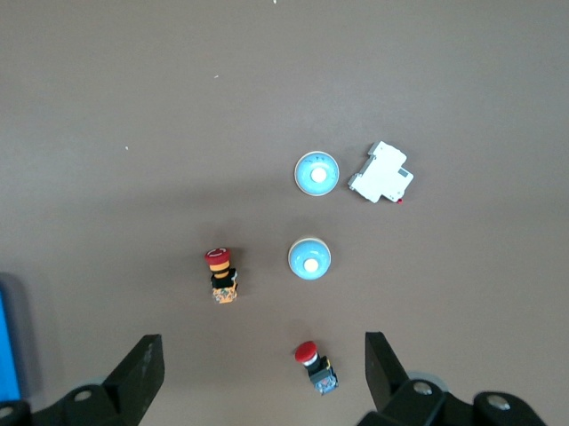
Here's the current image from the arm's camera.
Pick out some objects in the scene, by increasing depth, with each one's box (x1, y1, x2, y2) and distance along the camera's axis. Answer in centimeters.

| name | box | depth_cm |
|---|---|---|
| blue plastic object | [294, 151, 340, 196] | 46.6 |
| white circuit breaker | [349, 141, 413, 203] | 47.0 |
| blue plastic object | [288, 238, 331, 280] | 48.8 |

